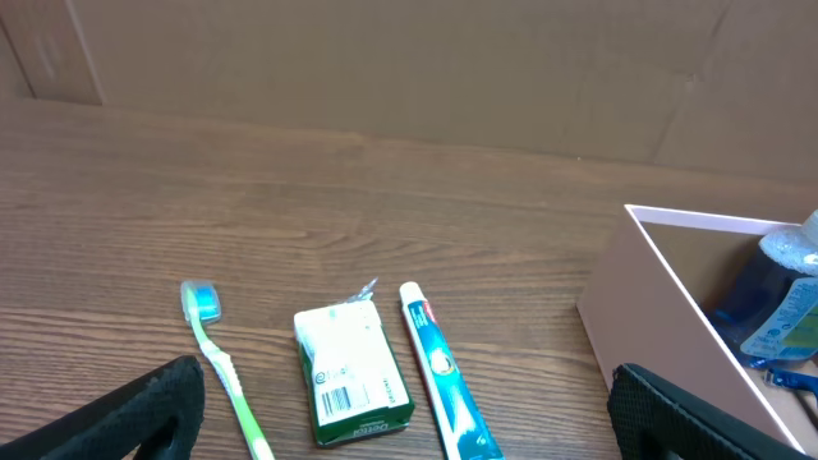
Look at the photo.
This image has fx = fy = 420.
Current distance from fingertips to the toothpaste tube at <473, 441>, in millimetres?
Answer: 169 mm
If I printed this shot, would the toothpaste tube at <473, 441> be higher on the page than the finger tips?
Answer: no
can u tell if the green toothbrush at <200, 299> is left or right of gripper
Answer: left
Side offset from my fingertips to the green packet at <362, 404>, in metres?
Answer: 0.026 m to the left
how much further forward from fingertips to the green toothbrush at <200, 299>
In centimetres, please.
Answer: 17.7 cm
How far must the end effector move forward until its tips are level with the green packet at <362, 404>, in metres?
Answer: 0.093 m
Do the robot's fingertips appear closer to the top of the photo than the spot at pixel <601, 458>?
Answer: yes
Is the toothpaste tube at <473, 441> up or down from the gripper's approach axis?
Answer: down
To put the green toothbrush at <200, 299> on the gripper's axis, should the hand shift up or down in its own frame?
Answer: down
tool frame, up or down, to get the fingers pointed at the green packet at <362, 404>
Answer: down
